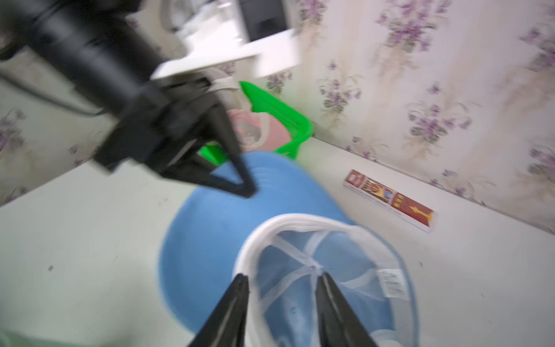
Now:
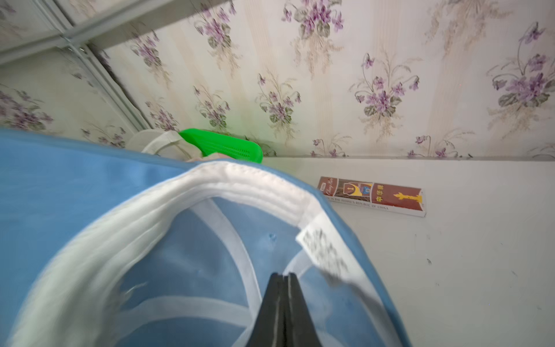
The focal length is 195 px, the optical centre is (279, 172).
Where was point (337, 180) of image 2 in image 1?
[365, 178]
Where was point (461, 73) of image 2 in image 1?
[508, 131]
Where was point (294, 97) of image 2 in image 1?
[354, 92]
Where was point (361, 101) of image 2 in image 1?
[412, 119]
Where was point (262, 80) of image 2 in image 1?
[332, 66]
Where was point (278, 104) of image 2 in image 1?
[337, 93]
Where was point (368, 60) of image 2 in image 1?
[435, 88]
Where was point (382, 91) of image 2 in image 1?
[434, 119]
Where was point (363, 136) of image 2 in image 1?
[399, 151]
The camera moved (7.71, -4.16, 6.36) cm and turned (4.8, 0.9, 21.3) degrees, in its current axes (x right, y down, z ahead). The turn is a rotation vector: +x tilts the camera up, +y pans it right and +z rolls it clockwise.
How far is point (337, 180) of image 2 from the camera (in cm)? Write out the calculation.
Match in image 1: (365, 178)
Lens distortion: small
Corrected for the turn = (365, 178) rotated by (-4.8, -0.9, -21.3) degrees = (361, 163)
Disparity in x = 361 - 337 = 24 px
Pixels from centre = 361 - 279 = 82 px
Depth = (focal length * move right - pixels from centre * move ahead) / disparity = (195 * 7.71 - 82 * 6.36) / 24 = (1503.45 - 521.52) / 24 = 981.93 / 24 = 40.9 cm
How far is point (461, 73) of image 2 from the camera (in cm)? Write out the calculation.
Match in image 1: (508, 131)
Lens distortion: small, but non-square pixels can throw off triangulation
Depth ~ 33.8 cm
